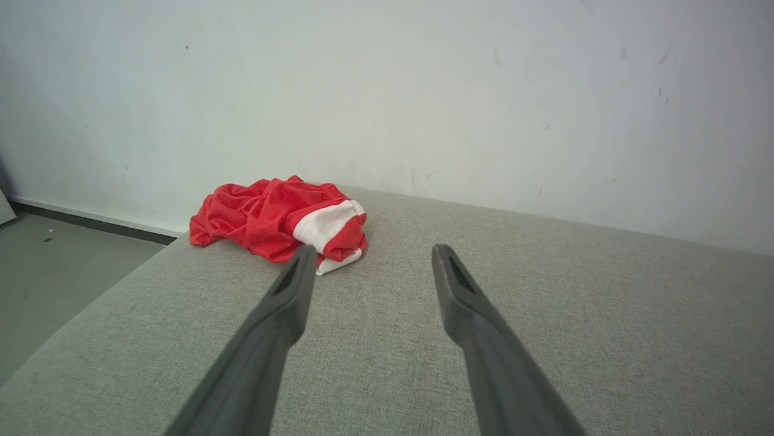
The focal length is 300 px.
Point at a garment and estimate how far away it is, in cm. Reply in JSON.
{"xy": [278, 214], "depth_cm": 31.7}
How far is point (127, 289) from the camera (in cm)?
31.9
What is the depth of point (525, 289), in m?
0.305
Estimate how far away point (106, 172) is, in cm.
91.3
